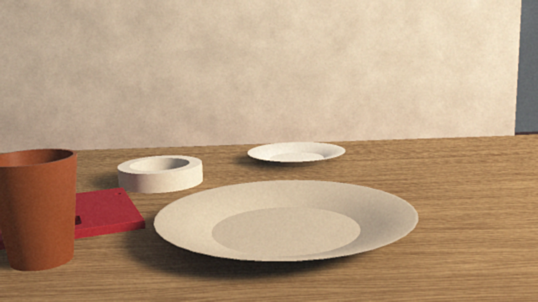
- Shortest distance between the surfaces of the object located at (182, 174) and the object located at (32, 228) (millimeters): 185
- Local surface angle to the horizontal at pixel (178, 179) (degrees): 90
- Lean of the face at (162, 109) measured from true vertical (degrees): 0
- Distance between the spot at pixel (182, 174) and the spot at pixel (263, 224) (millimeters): 185
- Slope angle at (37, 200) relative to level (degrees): 83
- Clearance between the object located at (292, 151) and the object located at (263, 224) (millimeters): 126
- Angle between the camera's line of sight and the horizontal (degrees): 11
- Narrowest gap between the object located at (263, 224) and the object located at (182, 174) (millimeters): 87
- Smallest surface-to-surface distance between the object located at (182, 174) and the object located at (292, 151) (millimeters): 84
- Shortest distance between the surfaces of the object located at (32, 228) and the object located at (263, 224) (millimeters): 67
